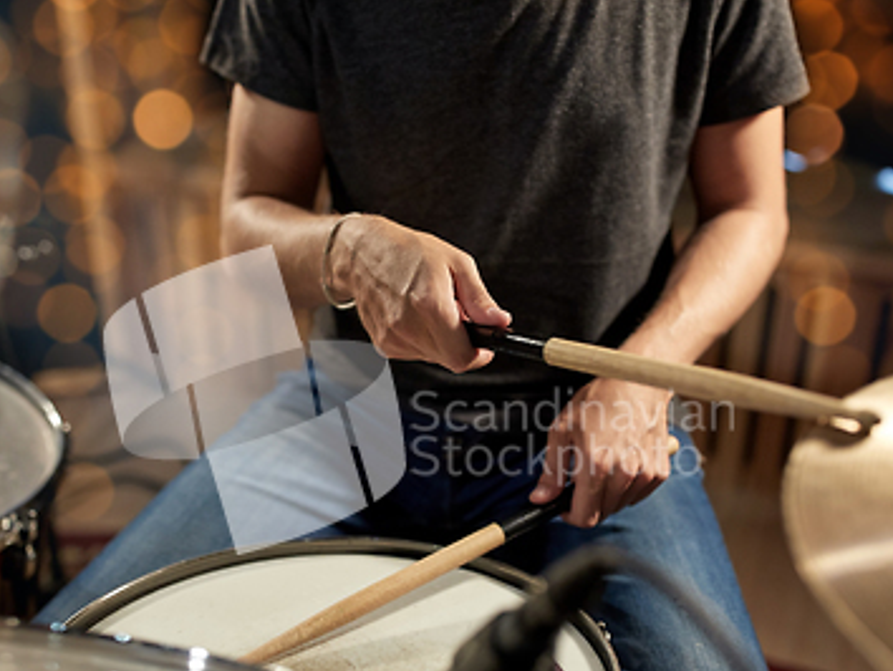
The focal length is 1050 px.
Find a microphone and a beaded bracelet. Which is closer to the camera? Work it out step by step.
Microphone: at (500, 662), depth ≈ 46.4 cm
Beaded bracelet: at (326, 263), depth ≈ 80.6 cm
Comparison: 46.4 < 80.6
Closer to the camera: microphone
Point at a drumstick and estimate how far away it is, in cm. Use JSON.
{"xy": [412, 576], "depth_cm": 68.7}
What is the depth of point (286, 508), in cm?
88.9
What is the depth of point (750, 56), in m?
0.88
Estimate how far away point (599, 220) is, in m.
0.87
